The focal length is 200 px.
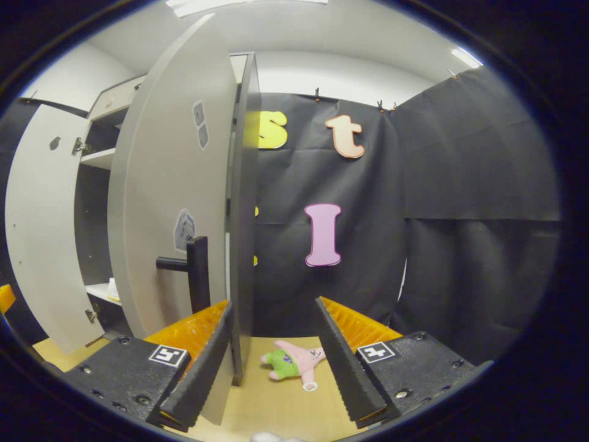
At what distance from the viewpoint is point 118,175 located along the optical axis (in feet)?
0.253

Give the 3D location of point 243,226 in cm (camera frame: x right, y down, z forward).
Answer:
(-10.3, 1.2, 39.0)

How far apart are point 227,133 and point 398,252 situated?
949 mm

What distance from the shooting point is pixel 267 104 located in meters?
0.899

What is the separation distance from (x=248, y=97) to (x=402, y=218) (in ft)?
2.927

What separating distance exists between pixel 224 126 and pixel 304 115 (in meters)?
0.803

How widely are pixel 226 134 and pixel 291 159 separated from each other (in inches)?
25.65

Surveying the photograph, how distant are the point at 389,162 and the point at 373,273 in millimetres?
639

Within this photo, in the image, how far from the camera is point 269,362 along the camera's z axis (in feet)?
1.776

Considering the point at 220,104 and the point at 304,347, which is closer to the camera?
the point at 220,104

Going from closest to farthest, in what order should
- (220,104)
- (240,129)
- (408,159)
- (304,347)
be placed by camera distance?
(220,104), (240,129), (304,347), (408,159)

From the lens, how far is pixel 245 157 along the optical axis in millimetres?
375

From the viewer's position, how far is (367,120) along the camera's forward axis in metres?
0.911

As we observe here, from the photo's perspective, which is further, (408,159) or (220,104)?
(408,159)

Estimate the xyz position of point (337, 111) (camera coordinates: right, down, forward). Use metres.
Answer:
(0.260, -0.684, 0.918)

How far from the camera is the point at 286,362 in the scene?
20.52 inches

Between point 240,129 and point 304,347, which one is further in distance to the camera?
point 304,347

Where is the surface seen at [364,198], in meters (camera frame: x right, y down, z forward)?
(0.340, -0.123, 0.910)

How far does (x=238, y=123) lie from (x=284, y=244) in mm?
670

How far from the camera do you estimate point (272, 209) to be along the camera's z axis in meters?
0.904

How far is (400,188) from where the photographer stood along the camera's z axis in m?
0.895

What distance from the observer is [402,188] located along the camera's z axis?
895mm

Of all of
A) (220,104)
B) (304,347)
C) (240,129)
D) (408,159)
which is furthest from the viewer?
(408,159)
